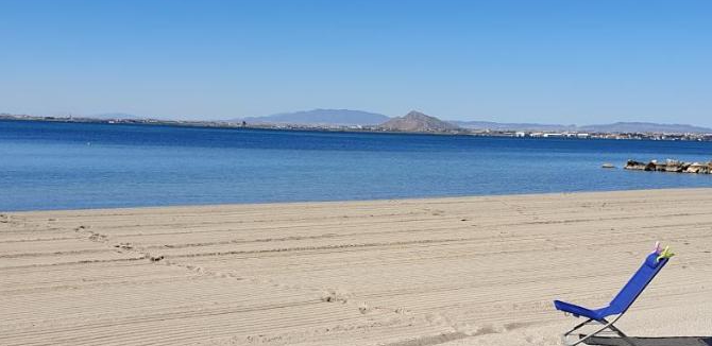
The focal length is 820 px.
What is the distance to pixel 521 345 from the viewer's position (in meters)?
6.93

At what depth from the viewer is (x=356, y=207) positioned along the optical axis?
19.0m

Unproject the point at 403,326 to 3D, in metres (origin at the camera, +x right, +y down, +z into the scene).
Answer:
(0.44, 1.44, 7.58)

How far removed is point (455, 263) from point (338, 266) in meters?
1.62

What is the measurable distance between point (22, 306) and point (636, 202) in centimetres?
1721

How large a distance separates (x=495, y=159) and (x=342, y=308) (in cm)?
5473

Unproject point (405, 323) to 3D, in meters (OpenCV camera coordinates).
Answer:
(0.47, 1.43, 7.70)

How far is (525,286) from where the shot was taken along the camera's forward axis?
9.56 m

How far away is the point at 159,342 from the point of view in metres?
6.88

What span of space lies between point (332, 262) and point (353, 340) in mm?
3995

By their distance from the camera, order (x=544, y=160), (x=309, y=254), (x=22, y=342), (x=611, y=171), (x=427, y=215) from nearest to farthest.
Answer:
(x=22, y=342) < (x=309, y=254) < (x=427, y=215) < (x=611, y=171) < (x=544, y=160)

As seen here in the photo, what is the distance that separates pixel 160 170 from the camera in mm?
35899

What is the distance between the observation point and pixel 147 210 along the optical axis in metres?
17.1

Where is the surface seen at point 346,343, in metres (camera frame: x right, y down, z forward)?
(-0.08, 1.47, 6.96)

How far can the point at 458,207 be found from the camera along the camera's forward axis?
62.4ft

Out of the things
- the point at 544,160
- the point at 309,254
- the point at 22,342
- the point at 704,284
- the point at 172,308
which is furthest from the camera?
the point at 544,160

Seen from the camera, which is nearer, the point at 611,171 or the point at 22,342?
the point at 22,342

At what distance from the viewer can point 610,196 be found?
2340cm

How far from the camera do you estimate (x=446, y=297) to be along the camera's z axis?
8.85 m

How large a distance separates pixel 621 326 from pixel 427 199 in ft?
48.2

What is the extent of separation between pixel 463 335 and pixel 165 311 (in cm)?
290

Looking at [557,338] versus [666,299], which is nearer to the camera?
[557,338]

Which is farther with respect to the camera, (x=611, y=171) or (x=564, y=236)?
(x=611, y=171)
